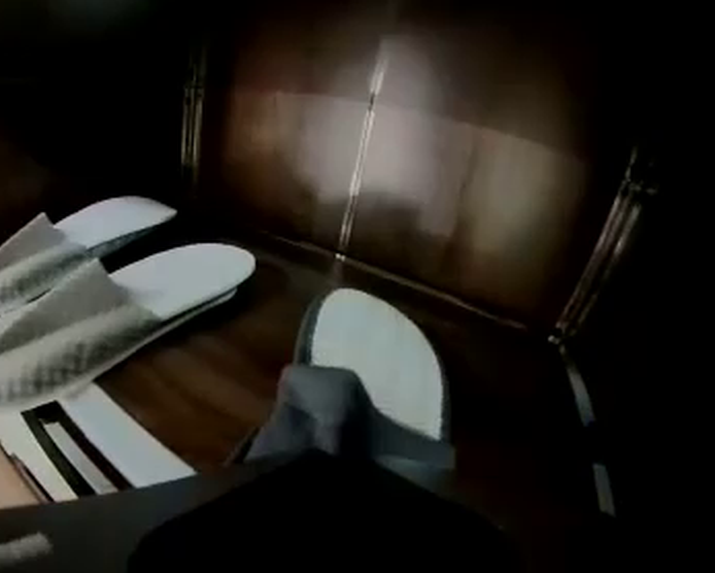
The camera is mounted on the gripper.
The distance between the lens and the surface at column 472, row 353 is 30.9 cm.
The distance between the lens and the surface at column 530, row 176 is 37.0 cm.
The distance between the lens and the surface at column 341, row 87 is 41.4 cm.
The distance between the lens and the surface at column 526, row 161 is 36.6 cm.
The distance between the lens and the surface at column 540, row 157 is 35.8 cm.
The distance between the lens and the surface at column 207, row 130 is 51.7 cm.
